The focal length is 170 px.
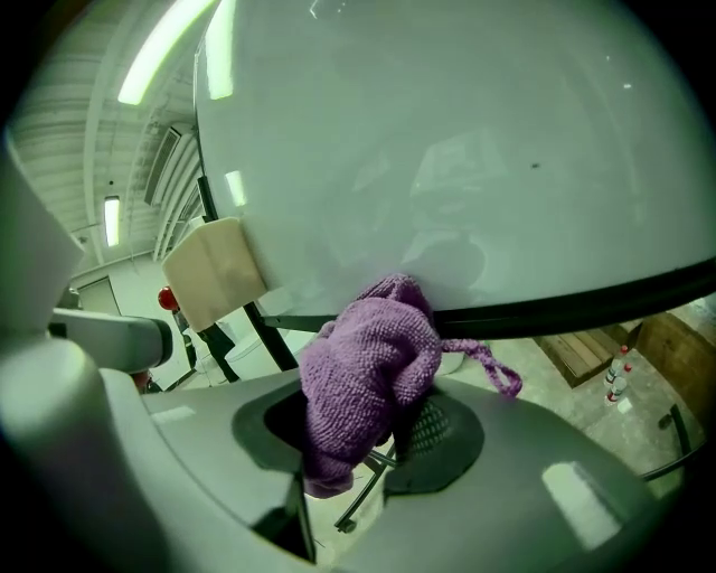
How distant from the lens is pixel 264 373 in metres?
1.330

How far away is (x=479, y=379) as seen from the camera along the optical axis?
786 millimetres

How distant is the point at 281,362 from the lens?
0.323 m

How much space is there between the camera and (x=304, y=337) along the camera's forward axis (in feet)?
4.090

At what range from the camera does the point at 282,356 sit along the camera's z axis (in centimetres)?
32.6

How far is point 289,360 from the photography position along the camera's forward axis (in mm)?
332

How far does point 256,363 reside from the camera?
1326mm

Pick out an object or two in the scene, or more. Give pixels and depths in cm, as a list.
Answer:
- bunched purple knitted cloth (368,368): 6.6 cm

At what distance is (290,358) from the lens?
33.4 cm

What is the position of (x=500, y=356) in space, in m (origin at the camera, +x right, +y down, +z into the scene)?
(0.866, 0.452, 0.818)

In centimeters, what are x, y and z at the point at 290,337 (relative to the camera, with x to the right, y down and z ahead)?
(-58.7, 46.1, 134.1)
